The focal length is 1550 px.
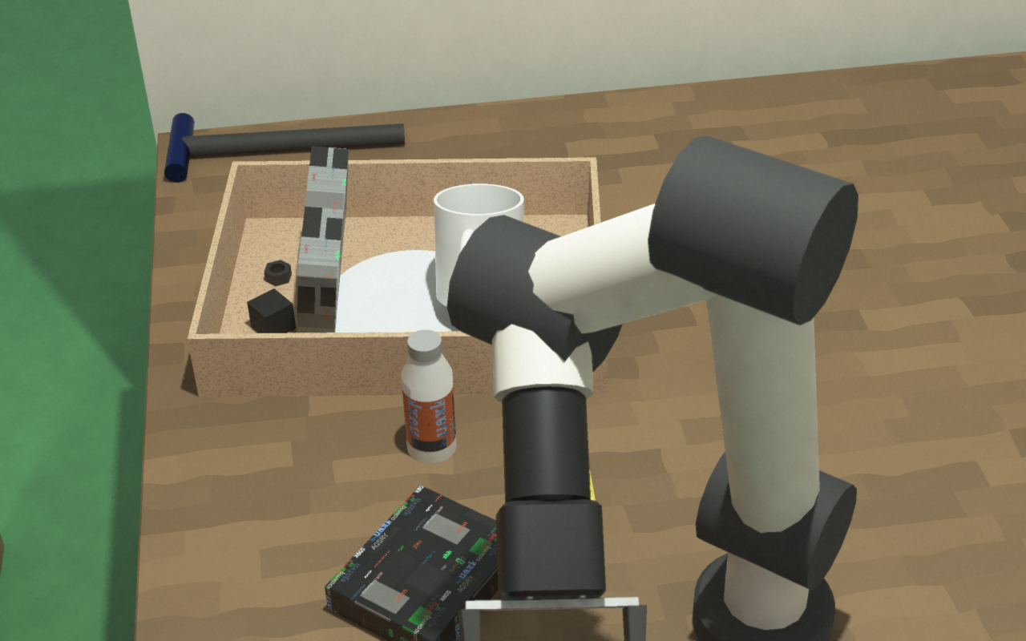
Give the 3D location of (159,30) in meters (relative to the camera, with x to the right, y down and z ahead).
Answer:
(-0.423, -0.348, 1.852)

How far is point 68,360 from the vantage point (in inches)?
103.39

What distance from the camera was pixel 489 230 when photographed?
105.4 cm

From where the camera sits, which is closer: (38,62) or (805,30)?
(805,30)

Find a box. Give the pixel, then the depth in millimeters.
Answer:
(322,240), 1515 millimeters

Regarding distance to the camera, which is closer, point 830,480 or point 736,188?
point 736,188

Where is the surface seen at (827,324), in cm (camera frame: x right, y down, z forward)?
(32.3, 0.5, 158.6)

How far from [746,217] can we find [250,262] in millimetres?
900

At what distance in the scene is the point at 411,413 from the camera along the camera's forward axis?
1.41 meters

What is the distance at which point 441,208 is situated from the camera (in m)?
1.52

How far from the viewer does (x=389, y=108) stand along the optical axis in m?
1.97

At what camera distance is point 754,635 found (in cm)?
123.7

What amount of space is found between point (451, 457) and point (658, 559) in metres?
0.22

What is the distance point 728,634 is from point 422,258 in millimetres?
588

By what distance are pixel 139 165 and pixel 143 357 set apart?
595 mm

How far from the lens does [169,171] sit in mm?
1792

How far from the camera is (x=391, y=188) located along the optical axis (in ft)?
5.62

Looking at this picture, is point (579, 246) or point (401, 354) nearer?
point (579, 246)
